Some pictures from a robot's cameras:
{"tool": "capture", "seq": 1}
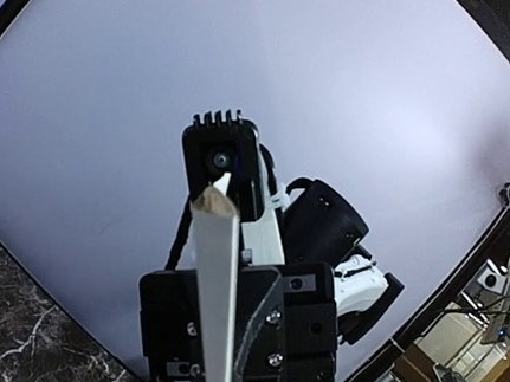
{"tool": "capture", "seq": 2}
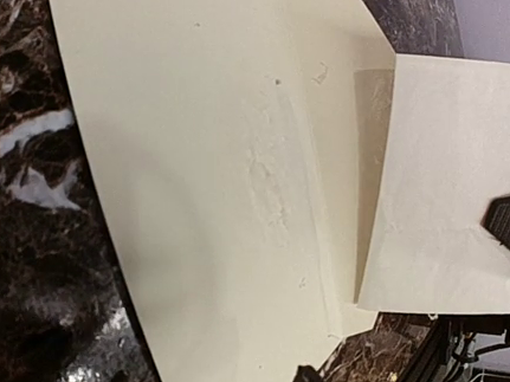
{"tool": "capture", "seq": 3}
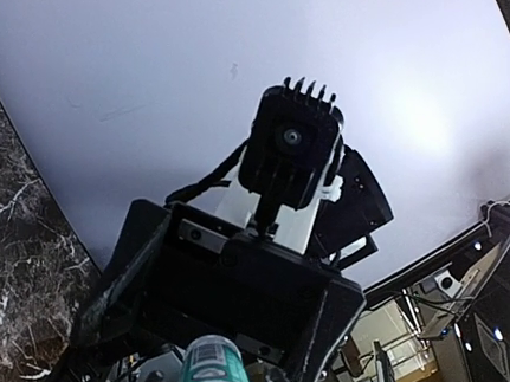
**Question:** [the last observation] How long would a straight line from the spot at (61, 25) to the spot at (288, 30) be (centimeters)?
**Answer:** About 42.5 centimetres, straight-line.

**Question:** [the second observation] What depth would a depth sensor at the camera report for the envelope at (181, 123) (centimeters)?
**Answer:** About 12.7 centimetres.

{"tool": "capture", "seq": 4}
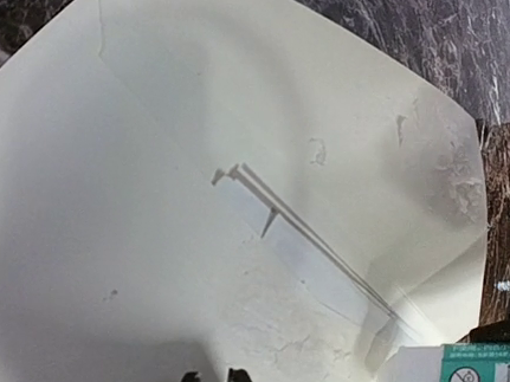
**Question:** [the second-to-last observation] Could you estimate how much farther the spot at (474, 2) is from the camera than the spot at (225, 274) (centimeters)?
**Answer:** The spot at (474, 2) sits 47.1 centimetres further back.

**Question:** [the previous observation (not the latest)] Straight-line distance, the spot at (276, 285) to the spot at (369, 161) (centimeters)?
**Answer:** It's about 59.0 centimetres.

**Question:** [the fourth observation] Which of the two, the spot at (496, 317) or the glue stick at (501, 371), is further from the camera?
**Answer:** It would be the spot at (496, 317).

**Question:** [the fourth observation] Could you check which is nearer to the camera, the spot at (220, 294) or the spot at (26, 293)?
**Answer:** The spot at (26, 293), I think.

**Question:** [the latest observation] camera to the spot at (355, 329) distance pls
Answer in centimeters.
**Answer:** I'd say 13.6 centimetres.

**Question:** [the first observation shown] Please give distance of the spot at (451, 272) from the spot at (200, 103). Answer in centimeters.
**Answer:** Estimated: 57.0 centimetres.

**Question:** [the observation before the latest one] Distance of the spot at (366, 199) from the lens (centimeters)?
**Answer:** I'd say 25.5 centimetres.

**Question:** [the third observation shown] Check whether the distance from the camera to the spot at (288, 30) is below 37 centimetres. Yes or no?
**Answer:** No

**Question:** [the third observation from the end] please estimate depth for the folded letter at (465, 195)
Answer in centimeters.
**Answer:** Roughly 17.0 centimetres.

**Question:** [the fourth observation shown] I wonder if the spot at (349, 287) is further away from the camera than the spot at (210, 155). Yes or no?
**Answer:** Yes

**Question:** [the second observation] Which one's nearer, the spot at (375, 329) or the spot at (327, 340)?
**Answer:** the spot at (327, 340)

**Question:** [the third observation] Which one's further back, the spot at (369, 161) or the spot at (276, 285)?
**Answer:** The spot at (369, 161) is further away.

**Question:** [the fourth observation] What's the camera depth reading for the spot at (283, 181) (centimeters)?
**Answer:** It's 11.9 centimetres away.

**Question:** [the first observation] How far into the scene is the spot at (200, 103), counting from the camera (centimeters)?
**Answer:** Depth: 69.6 centimetres.

